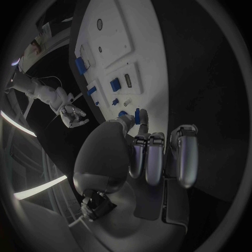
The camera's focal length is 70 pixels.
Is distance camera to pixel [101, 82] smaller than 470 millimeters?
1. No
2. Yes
2
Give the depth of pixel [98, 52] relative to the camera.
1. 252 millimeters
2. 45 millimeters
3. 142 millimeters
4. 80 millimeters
3
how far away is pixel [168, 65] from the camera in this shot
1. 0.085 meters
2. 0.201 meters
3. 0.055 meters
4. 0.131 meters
1
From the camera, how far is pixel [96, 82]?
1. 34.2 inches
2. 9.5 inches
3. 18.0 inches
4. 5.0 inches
2
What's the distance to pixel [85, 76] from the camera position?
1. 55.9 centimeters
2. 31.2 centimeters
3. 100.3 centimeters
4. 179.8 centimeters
2
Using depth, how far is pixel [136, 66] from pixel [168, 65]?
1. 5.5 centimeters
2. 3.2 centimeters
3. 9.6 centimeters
1
